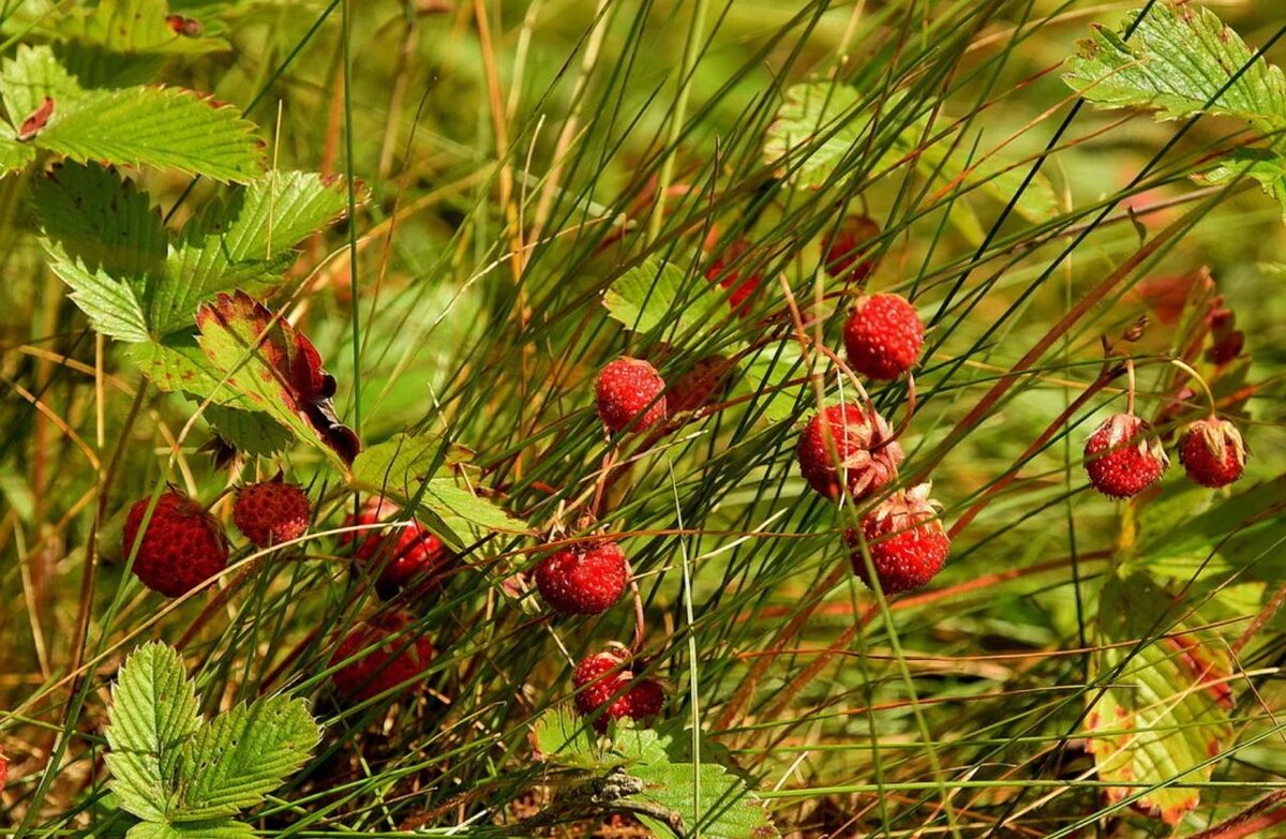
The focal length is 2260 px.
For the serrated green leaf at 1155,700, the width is 0.02 metres.
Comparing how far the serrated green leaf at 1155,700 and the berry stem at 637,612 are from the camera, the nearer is the berry stem.
